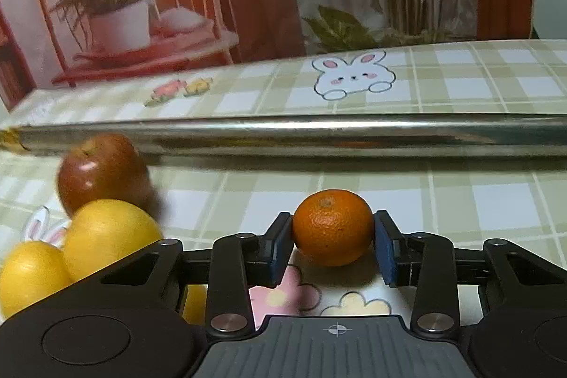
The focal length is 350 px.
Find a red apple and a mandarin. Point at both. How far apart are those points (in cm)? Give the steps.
Red apple: at (103, 173), depth ≈ 17.0 cm
Mandarin: at (333, 227), depth ≈ 13.6 cm
Difference across the image ≈ 13.3 cm
Depth difference = 17.0 - 13.6 = 3.4 cm
Distance = √(difference across the image² + depth difference²) = √(13.3² + 3.4²) = 13.7 cm
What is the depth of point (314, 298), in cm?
15.3
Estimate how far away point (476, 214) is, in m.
0.175
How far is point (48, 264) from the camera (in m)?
0.125
